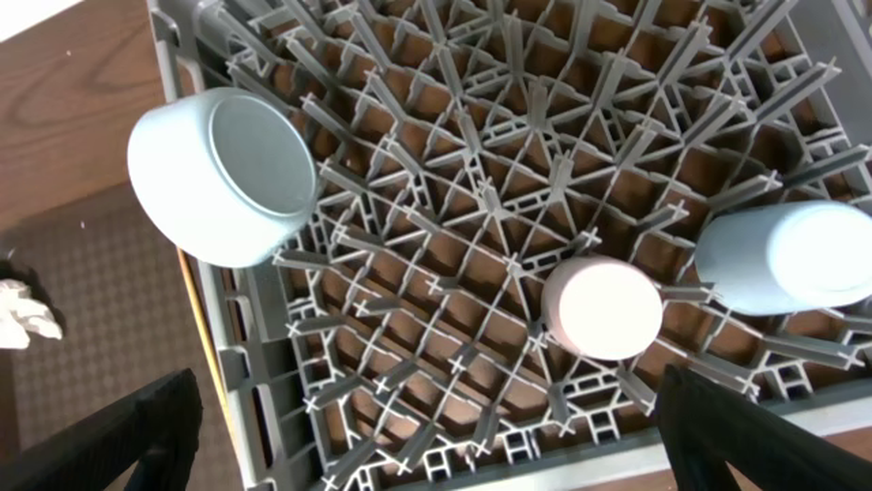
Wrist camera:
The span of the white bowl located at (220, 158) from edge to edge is 11.0 cm.
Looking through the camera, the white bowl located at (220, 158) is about 24.5 cm away.
